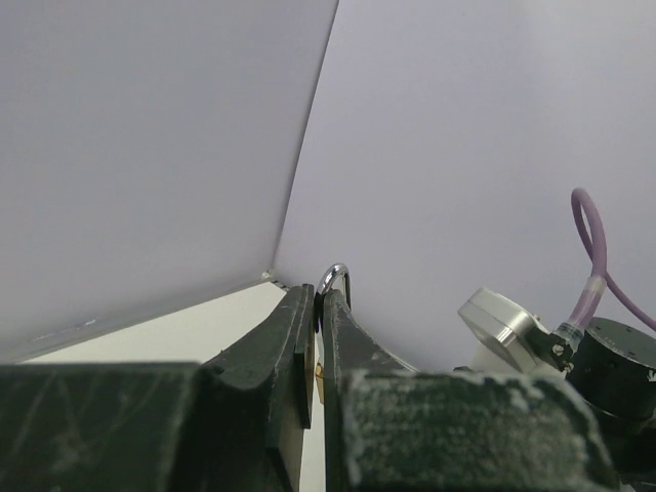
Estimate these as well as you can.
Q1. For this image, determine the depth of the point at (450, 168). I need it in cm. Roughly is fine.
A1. 75

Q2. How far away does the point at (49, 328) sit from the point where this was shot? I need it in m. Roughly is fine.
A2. 0.62

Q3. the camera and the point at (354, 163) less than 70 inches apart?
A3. yes

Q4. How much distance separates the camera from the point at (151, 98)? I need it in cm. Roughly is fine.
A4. 60

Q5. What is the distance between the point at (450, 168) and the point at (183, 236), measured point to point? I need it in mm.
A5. 519

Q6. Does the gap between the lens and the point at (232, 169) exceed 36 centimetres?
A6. yes

